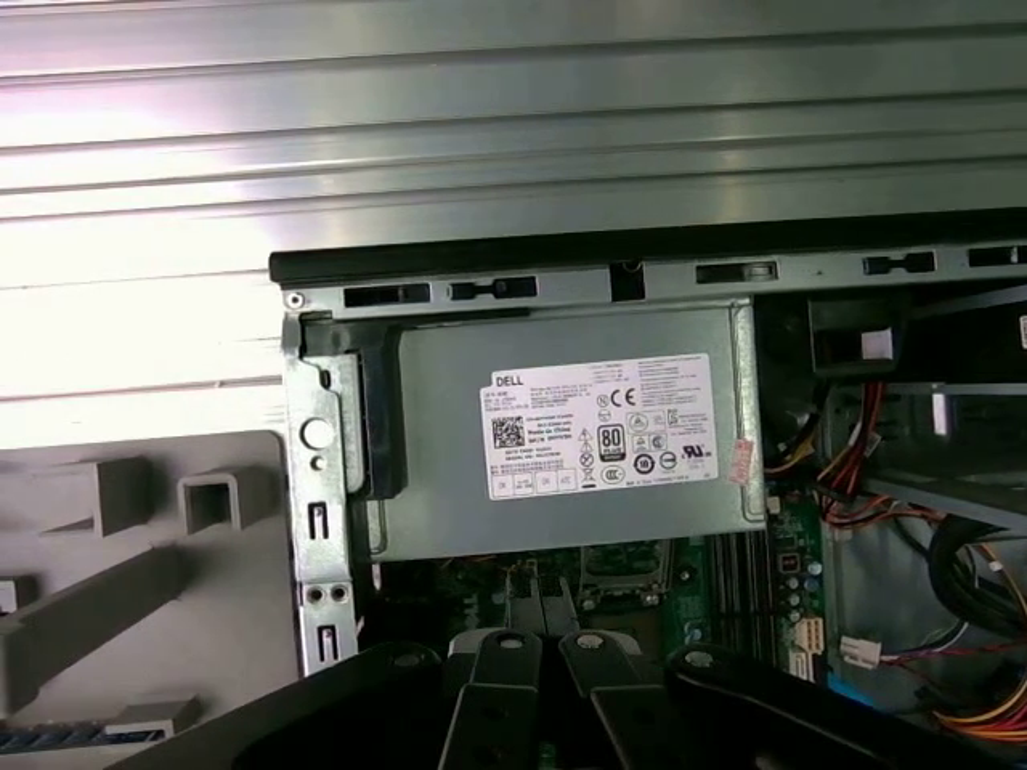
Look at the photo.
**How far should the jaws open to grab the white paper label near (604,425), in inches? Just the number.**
1.7

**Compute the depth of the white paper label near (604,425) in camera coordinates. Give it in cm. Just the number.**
21.3

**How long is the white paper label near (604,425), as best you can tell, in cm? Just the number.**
7.8

